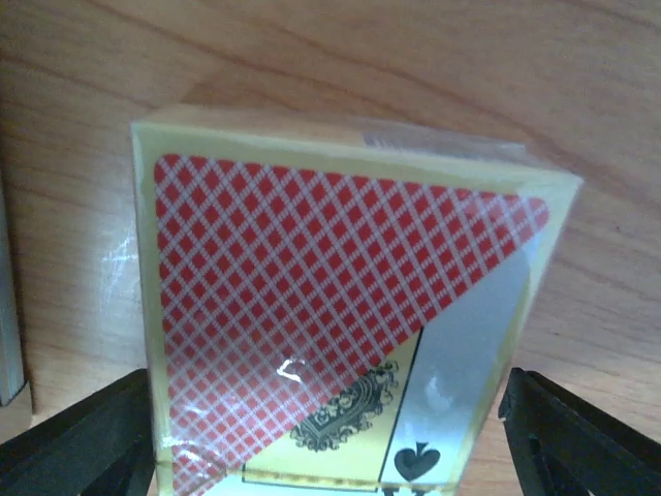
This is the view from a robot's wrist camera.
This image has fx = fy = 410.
So how far is the red card deck @ x=341, y=300 from the point at x=86, y=389? Roughly is fine.
3 in.
what is distance between the point at x=244, y=427 and the point at x=245, y=17
Roughly is fine.
3 in.
Tell me the distance from the camera to the point at x=398, y=88. Roughly is fine.
3 in.
closest to cam between the point at x=295, y=280 and the point at x=86, y=389?
The point at x=295, y=280.
Distance of the point at x=486, y=330 from the lens? Roughly is fine.
3 in.
